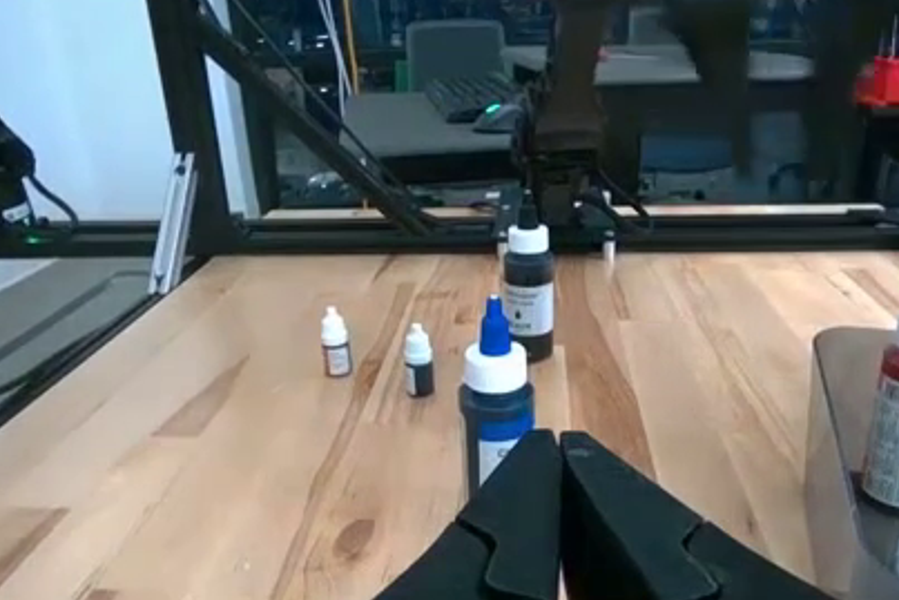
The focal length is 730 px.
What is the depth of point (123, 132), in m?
3.432
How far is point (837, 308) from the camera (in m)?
0.603
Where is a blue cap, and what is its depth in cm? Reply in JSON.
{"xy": [494, 342], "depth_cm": 31.3}
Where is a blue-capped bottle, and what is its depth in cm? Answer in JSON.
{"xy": [494, 395], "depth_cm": 31.4}
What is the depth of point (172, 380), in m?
0.514
